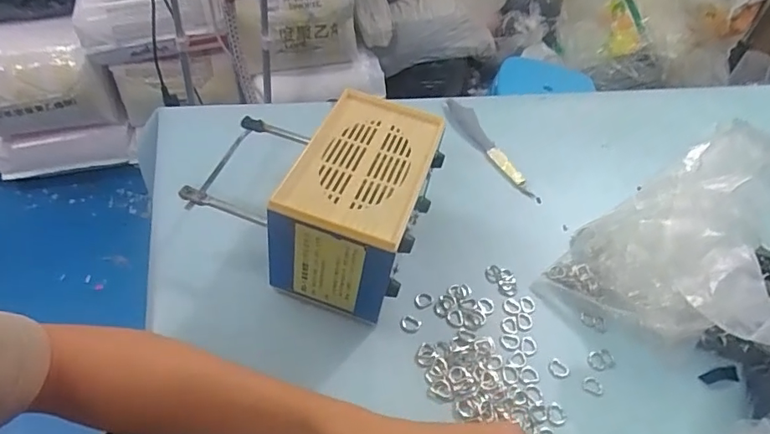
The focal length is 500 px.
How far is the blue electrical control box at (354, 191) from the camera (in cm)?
48.5
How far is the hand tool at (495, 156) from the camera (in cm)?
66.6
